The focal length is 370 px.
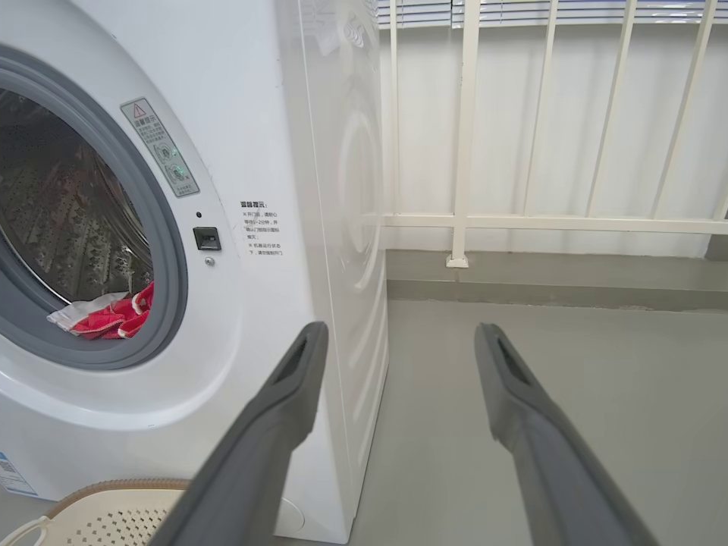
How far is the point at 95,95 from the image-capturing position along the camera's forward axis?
0.312 metres

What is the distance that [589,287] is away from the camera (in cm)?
103.1

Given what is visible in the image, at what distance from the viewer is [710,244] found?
1.159m

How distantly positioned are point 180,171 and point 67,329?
30.6cm

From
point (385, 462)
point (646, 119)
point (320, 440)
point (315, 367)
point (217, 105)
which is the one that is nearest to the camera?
point (315, 367)

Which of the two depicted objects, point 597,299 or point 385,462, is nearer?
point 385,462

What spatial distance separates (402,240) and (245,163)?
40.14 inches

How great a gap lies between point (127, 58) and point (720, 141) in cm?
148.6

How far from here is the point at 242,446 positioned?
65 millimetres

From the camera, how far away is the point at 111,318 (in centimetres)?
49.9

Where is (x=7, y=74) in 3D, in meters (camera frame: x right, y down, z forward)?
(-0.301, -0.168, 0.312)

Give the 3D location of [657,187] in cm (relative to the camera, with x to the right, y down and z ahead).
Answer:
(89.1, -25.9, 104.9)

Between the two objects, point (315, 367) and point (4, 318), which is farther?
point (4, 318)

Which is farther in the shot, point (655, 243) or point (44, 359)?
point (655, 243)

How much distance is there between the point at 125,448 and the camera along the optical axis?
19.09 inches

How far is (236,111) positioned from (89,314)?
39.5 centimetres

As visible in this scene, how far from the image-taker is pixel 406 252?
4.193 ft

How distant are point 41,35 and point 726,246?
1721mm

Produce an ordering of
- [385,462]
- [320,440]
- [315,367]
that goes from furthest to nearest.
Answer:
[385,462]
[320,440]
[315,367]

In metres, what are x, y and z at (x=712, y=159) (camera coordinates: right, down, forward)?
(1.080, -0.353, 1.045)

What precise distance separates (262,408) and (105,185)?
30.91 inches

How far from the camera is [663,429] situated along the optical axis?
2.107 ft

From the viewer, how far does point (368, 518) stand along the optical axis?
55.5cm
